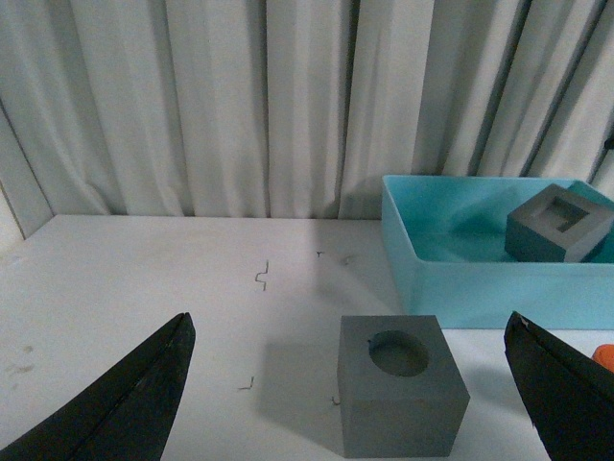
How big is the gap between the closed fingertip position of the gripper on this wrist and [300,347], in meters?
0.343

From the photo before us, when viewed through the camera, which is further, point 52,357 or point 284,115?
point 284,115

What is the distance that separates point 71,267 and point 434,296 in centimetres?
49.8

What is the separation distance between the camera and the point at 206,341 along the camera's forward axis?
17.12 inches

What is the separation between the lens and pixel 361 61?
0.515 m

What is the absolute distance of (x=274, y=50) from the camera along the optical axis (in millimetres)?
509

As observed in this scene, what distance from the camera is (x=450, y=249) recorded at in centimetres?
59.9

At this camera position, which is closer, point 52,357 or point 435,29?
point 52,357

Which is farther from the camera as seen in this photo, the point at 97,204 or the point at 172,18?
the point at 97,204

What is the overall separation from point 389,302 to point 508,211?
0.282m

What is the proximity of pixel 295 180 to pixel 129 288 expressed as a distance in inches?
11.73

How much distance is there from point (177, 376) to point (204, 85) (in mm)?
519

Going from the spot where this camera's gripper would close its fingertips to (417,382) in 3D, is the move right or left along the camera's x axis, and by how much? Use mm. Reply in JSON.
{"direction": "right", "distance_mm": 77}

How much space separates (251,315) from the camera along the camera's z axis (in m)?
0.472

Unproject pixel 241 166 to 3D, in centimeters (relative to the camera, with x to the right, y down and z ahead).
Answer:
(-10.5, -11.2, 61.8)

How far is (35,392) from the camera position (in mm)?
376

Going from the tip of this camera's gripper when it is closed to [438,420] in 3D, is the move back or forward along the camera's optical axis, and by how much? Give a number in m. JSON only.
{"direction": "forward", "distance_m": 0.193}

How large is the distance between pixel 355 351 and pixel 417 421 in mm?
70

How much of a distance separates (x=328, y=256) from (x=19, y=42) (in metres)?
0.509

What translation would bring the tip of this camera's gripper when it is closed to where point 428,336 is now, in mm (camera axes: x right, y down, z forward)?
(98, 66, 232)

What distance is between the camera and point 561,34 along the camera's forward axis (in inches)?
19.59

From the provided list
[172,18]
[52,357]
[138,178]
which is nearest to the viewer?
[52,357]

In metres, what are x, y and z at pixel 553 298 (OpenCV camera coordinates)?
(0.273, 0.068, 0.420)

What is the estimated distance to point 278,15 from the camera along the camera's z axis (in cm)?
48.4

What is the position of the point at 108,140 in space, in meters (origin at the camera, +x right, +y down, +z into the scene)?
(-0.302, -0.146, 0.581)

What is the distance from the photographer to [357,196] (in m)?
0.647

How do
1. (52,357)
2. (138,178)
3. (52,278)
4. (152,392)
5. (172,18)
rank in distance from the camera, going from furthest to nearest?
(138,178) → (52,278) → (172,18) → (52,357) → (152,392)
